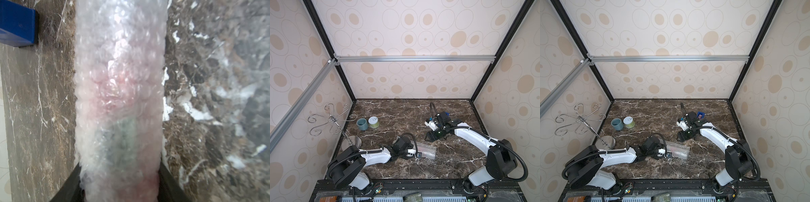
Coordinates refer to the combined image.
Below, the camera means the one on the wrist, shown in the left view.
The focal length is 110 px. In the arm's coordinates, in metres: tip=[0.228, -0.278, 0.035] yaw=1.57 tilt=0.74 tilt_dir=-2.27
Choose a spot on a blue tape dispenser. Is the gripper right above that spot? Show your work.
Blue tape dispenser: at (9, 22)
Spot straight below the gripper: (119, 165)
Gap right in the image ≈ -0.226 m
Gap up in the image ≈ 0.180 m
Image right, in the arm's axes = (cos(yaw), sin(yaw)) = (cos(1.57), sin(1.57)) = (0.001, 1.000)
Image up, in the arm's axes = (-sin(yaw), cos(yaw)) = (-1.000, 0.001)
Move = gap right × image right + gap up × image up = -0.226 × (0.001, 1.000) + 0.180 × (-1.000, 0.001) = (-0.180, -0.226) m
New position = tip + move = (0.228, -0.278) + (-0.180, -0.226) = (0.048, -0.504) m
Distance to move = √((-0.180)² + (-0.226)²) = 0.289 m
Lined up (within 0.02 m)? 0.289 ≥ 0.02, so no
